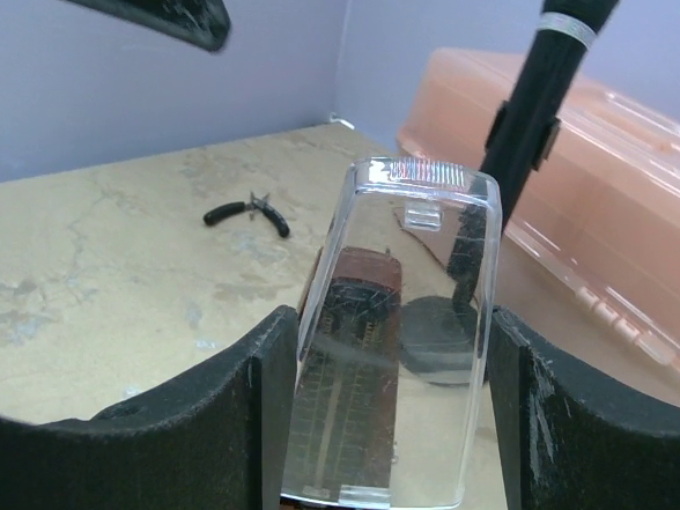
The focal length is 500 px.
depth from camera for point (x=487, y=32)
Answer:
Somewhere near 26.1 in.
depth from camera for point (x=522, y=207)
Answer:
Somewhere near 17.3 in.
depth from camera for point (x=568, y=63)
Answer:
Somewhere near 11.6 in.
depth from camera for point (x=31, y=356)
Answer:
Somewhere near 15.8 in.
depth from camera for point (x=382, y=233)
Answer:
Somewhere near 4.7 in.
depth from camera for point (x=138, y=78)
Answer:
Somewhere near 26.2 in.
